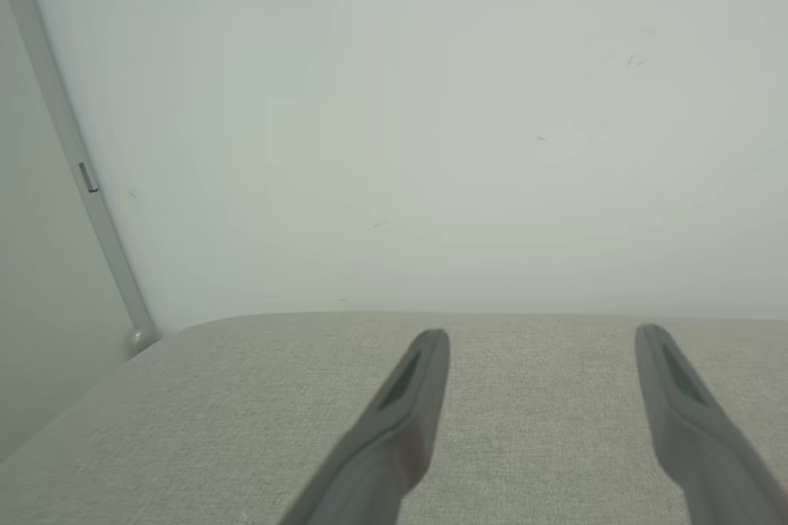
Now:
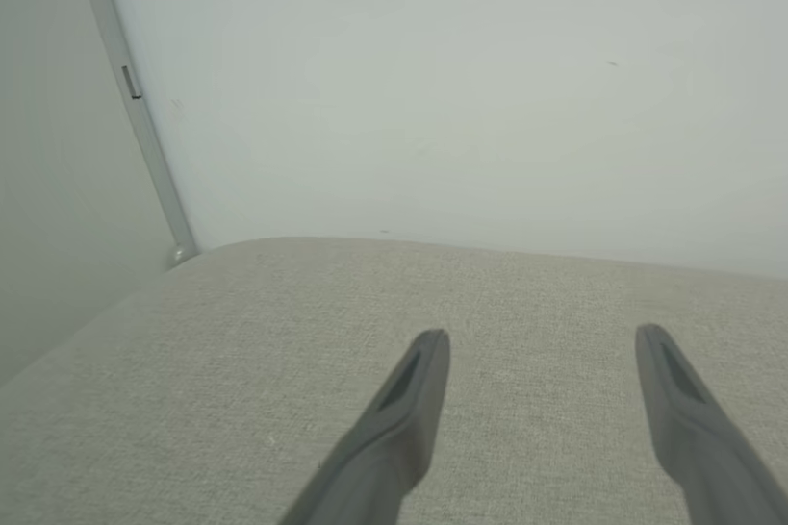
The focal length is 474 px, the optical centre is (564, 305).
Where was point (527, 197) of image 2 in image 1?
[476, 260]
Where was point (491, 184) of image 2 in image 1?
[441, 250]
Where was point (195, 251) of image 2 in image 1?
[156, 336]
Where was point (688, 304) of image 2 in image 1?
[621, 353]
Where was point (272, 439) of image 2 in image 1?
[244, 515]
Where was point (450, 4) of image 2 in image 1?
[392, 95]
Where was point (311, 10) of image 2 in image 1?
[261, 104]
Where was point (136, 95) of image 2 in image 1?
[92, 189]
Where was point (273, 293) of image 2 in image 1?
[237, 375]
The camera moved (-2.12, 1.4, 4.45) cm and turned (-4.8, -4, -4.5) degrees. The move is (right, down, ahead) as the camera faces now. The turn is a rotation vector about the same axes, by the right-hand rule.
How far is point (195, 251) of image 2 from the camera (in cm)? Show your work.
In image 1: (156, 336)
Lens distortion: too large to triangulate
Depth by eye ≈ 69.0 cm
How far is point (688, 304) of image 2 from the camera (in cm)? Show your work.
In image 1: (621, 353)
Lens distortion: small
Without the rotation = (621, 353) rotated by (4.8, 4, 4.5) degrees = (652, 319)
Shift in x = 652 - 688 = -36 px
Pixels from centre = 652 - 564 = 88 px
Depth = (focal length · move right - pixels from centre · move ahead) / shift = (474 · (-2.12) - 88 · 4.45) / (-36) = (-1004.88 - 391.6) / (-36) = -1396.48 / (-36) = 38.8 cm
